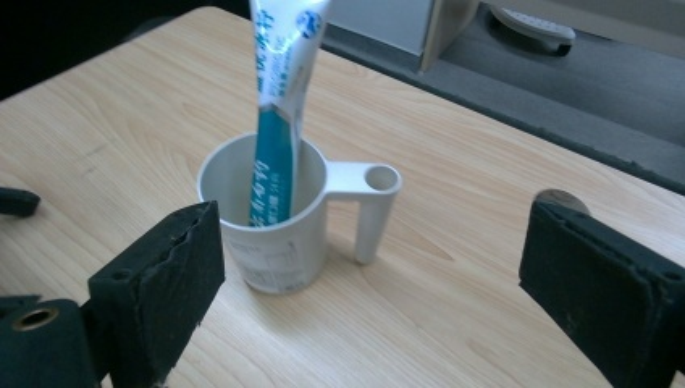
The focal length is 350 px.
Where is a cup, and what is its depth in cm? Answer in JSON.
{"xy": [277, 253], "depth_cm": 20.3}
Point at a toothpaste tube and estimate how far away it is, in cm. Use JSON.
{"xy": [288, 20], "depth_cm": 16.7}
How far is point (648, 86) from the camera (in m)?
1.53
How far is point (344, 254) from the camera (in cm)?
28.3
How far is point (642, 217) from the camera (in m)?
0.31
